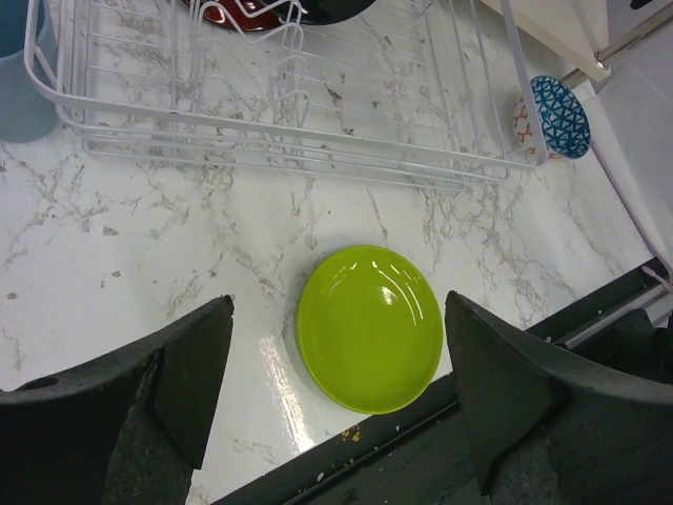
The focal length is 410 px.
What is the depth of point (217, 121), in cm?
25.5
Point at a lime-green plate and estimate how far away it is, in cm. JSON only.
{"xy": [370, 327], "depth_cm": 38.4}
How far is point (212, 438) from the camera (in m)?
0.310
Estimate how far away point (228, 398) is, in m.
0.321
